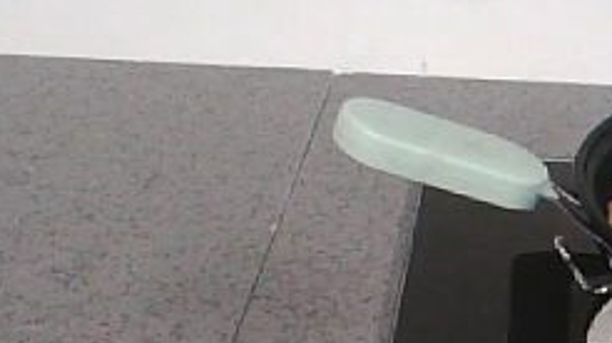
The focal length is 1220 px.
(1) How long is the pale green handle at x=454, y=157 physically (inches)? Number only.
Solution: 2.6
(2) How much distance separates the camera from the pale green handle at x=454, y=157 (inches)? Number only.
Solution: 13.7
